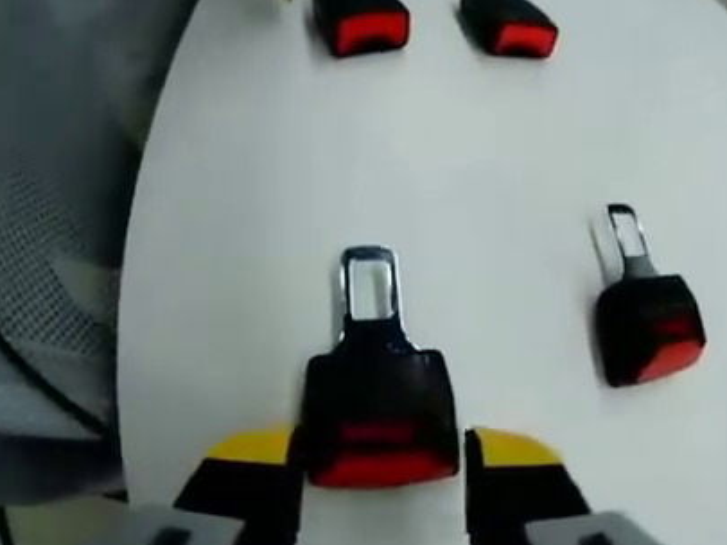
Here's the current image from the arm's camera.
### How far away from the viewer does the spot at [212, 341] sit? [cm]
Approximately 14.3 centimeters.

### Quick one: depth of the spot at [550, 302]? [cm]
Estimated at 15.3 centimeters.

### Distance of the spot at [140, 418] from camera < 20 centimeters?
Yes.

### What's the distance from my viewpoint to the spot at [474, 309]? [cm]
Around 15.1 centimeters.

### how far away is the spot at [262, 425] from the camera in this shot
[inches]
That's 5.2 inches.

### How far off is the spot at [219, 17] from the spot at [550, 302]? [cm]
Best guess: 29.2 centimeters.

